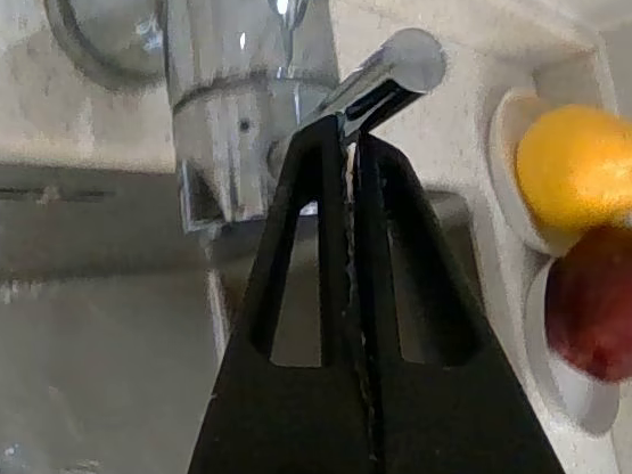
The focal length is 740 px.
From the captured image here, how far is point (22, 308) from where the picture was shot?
44.3 centimetres

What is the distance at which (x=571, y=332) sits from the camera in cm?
44.3

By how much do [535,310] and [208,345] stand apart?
0.233 meters

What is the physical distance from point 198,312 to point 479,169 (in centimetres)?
23.2

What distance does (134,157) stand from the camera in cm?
24.5

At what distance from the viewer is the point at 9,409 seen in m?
0.418

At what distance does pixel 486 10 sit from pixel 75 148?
27.1cm

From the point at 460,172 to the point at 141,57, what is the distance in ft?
0.790

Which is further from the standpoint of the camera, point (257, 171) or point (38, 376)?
point (38, 376)

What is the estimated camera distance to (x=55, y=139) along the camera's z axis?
0.220 m

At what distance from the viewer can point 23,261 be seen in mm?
392

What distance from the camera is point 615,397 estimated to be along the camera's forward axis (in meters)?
0.494

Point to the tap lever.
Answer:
(387, 76)

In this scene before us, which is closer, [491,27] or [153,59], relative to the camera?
[153,59]

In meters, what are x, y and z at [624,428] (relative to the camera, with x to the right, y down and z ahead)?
(0.199, 0.124, 0.504)

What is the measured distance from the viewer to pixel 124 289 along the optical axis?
50.7 centimetres

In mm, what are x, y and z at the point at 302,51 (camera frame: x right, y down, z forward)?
(-4, -52, 206)
